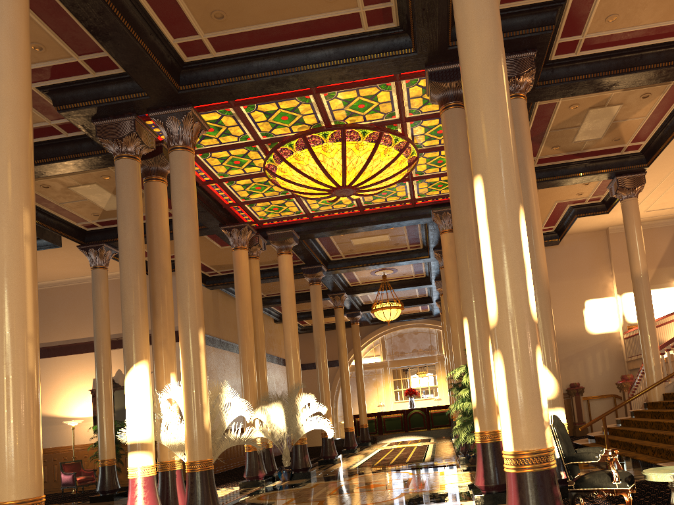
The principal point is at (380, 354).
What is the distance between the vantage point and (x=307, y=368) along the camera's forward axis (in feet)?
98.7

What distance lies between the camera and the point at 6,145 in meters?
4.65

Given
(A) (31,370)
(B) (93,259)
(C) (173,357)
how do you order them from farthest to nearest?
(B) (93,259)
(C) (173,357)
(A) (31,370)

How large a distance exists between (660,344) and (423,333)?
15.6 m

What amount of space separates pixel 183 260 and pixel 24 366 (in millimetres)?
3773

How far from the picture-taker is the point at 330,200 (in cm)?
1183

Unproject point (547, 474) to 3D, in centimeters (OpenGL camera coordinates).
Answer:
(116, -83, -397)

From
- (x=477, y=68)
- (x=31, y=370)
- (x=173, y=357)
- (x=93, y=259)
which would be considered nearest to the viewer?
(x=477, y=68)

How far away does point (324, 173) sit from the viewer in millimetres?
10298

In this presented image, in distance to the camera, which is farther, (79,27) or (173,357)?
(173,357)

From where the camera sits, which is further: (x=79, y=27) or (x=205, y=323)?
(x=205, y=323)

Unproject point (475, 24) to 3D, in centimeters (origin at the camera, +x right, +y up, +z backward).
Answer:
(67, 249, -431)

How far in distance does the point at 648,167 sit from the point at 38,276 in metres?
16.4

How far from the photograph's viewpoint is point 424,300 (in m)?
25.2

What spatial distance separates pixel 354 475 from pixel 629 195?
8.57 meters

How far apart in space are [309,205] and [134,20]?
660 centimetres

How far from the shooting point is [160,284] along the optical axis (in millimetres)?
8911

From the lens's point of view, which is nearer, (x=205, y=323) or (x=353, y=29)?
(x=353, y=29)

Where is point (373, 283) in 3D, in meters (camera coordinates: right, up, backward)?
(-0.36, 2.65, -21.49)

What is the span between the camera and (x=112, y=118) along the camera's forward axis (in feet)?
26.8

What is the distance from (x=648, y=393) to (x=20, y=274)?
11637 mm

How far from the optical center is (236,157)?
34.1ft

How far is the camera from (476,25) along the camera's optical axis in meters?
4.31
